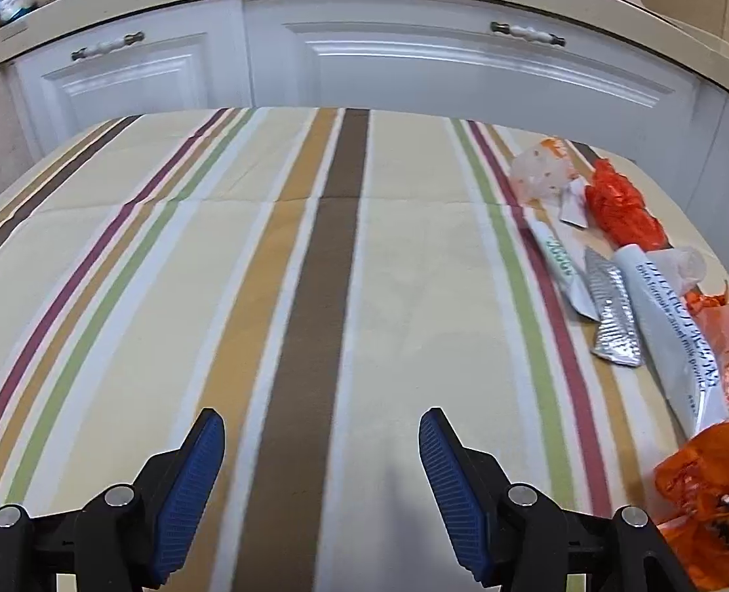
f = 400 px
(1) Please tell me the depth of point <482, 240> as seen from the camera. (Unit: inches) Use a full sentence.
Solution: From the lens, point <482, 240> is about 11 inches away.
(2) Which one's further back, point <425, 558> or point <56, 89>? Use a full sentence.
Solution: Given point <425, 558> and point <56, 89>, the farther one from the lens is point <56, 89>.
(3) How far does the camera sit from point <502, 276> in inches? Use a full sentence.
Solution: Point <502, 276> lies at roughly 10 inches from the camera.
(4) Measure how far point <482, 240> and point <228, 271> are from each other. (Unit: inches) Use a full sentence.
Solution: The straight-line distance between point <482, 240> and point <228, 271> is 7 inches.
